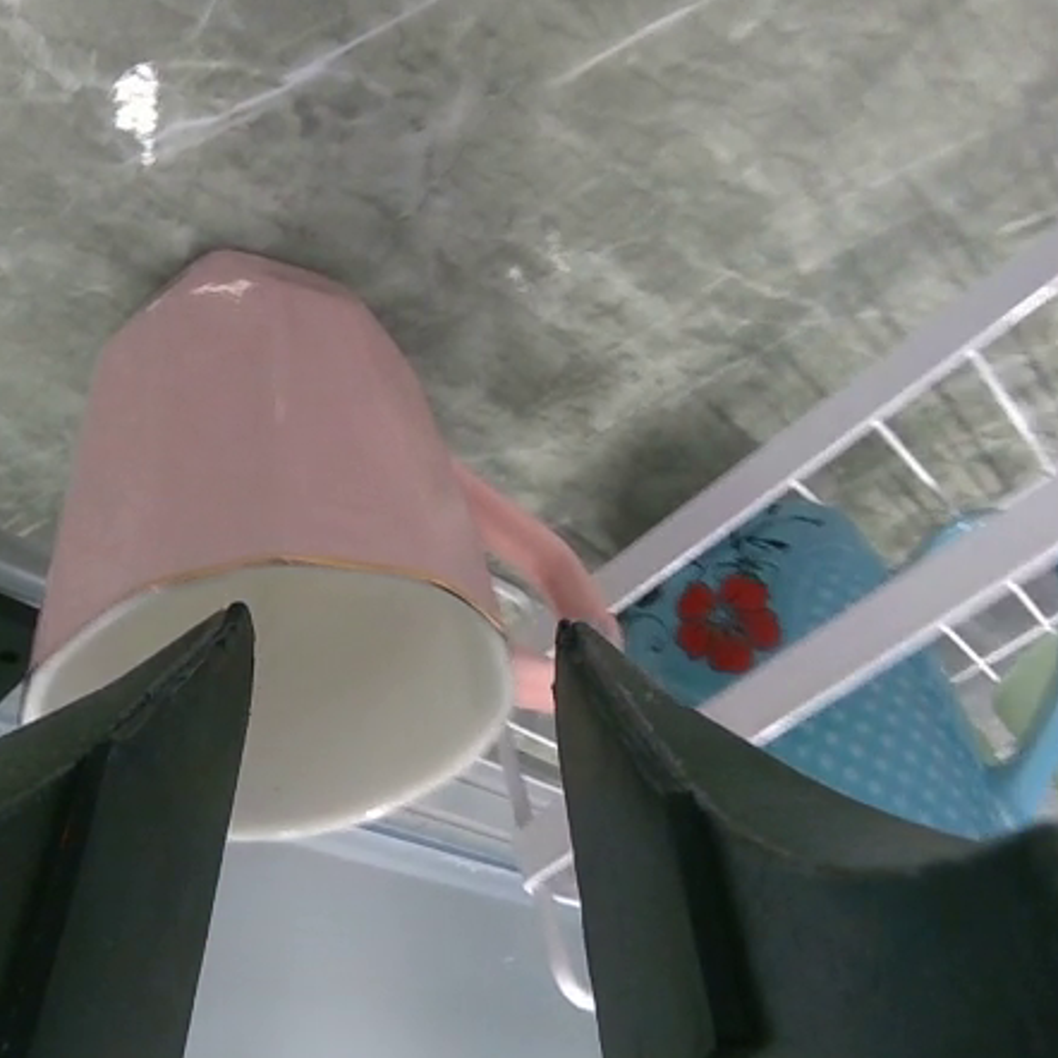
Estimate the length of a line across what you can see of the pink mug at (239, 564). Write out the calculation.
Real size ≈ 10.8 cm
Edge pixels: (91, 388), (429, 789)
Size in pixels = √((429 - 91)² + (789 - 388)²) = 524 px
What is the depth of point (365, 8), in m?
0.19
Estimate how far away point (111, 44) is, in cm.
18.4
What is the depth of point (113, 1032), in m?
0.09
